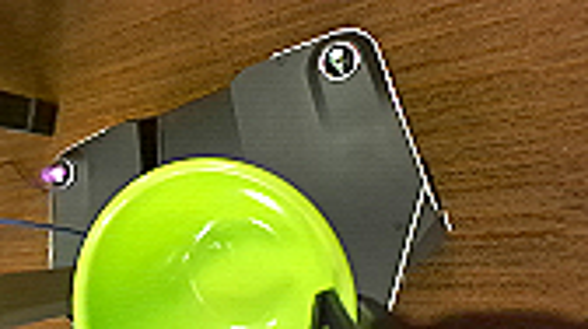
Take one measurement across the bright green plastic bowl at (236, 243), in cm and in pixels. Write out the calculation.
Actual size ≈ 11.6 cm
Endpoints: (85, 243), (337, 243)
Apparent size = 337 - 85 = 252 px
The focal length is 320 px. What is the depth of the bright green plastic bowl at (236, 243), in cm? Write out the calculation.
Distance from the camera = focal length × actual size / apparent size = 320 × 11.6 / 252 = 14.7 cm
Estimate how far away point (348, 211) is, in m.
0.394
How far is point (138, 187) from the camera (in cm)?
14.7
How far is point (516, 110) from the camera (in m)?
0.578
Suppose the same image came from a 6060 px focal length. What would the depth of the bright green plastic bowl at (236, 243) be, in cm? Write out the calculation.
Distance from the camera = focal length × actual size / apparent size = 6060 × 11.6 / 252 = 279.0 cm
